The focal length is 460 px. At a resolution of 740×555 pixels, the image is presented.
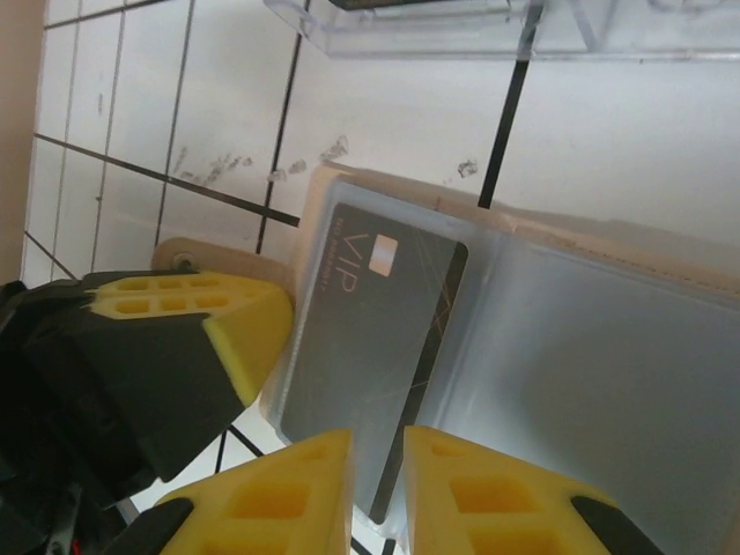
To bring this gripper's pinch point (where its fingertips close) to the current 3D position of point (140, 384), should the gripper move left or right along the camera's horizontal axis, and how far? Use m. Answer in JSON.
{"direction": "left", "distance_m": 0.069}

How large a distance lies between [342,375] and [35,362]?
87mm

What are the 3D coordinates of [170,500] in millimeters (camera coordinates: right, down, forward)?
(-28, 31, 64)

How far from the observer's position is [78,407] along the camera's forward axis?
13.1 centimetres

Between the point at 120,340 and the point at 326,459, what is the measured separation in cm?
8.2

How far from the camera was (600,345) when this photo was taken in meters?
0.10

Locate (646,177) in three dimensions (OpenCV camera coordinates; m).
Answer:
(0.061, -0.023, 0.100)

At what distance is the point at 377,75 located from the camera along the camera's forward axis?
0.15 m

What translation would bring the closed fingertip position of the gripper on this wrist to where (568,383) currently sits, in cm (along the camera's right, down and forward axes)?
(4.3, -1.1, 1.1)

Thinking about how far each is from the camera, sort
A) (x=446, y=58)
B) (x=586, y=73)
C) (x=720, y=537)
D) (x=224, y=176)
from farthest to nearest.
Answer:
(x=224, y=176)
(x=446, y=58)
(x=586, y=73)
(x=720, y=537)

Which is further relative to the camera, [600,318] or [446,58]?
[446,58]

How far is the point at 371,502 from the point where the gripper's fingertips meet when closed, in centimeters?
5.4

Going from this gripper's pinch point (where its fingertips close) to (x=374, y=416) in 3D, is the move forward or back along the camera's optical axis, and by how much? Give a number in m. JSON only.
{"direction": "forward", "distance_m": 0.046}

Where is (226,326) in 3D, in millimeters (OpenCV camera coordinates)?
(-44, 14, 139)

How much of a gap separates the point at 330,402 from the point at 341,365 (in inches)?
0.56

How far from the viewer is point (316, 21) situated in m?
0.17

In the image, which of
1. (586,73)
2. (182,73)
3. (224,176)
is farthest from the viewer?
(182,73)

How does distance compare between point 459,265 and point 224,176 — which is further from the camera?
point 224,176

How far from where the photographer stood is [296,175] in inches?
7.12

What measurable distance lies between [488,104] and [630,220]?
0.05 m

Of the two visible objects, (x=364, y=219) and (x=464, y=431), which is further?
(x=364, y=219)

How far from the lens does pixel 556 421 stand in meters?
0.10

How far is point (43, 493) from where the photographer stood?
0.12m

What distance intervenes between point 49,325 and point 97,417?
0.101ft

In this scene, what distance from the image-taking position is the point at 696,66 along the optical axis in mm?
95

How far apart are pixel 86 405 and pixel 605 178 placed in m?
0.15

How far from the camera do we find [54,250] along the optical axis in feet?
1.33
